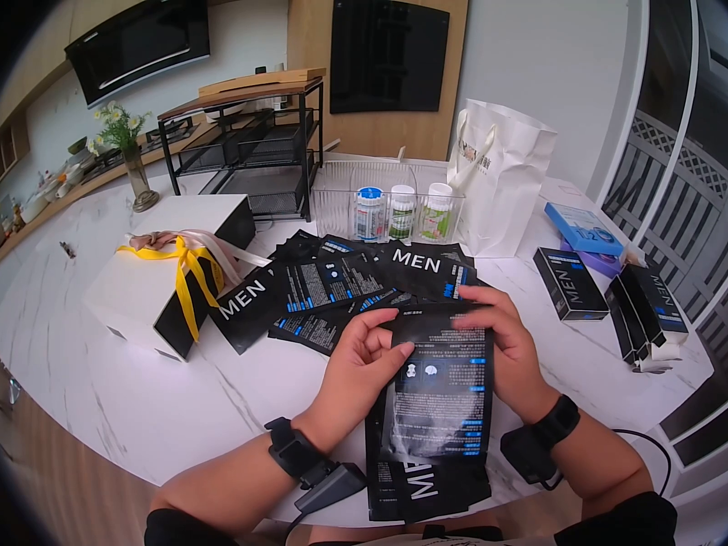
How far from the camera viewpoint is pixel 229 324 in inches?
14.13

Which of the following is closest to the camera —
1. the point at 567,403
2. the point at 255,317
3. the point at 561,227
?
the point at 567,403

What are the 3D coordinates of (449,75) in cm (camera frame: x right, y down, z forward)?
(44.1, -107.9, 119.1)

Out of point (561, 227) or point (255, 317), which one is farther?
point (561, 227)

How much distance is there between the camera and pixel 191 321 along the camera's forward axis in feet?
0.994

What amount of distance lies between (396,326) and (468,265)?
0.776ft

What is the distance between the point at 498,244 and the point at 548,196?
47.4 cm

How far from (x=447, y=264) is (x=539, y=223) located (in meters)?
0.339

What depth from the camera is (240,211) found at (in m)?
0.448

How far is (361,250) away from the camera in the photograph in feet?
1.512

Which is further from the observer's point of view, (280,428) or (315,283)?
(315,283)

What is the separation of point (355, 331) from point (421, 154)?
4.865 feet

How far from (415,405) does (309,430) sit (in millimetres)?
98

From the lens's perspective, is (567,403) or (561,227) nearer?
(567,403)

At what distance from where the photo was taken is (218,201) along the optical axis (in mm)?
442

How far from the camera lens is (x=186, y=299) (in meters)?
0.300

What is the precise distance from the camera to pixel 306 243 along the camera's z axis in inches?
18.46

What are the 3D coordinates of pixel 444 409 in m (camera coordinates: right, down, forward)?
(0.069, 0.122, 0.220)

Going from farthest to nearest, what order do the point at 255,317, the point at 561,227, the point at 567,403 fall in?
the point at 561,227 > the point at 255,317 > the point at 567,403

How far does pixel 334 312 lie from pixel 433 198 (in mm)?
267

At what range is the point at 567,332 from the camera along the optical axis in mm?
357

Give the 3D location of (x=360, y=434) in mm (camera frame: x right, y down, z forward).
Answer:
(-7, 172, 262)

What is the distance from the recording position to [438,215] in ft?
1.513
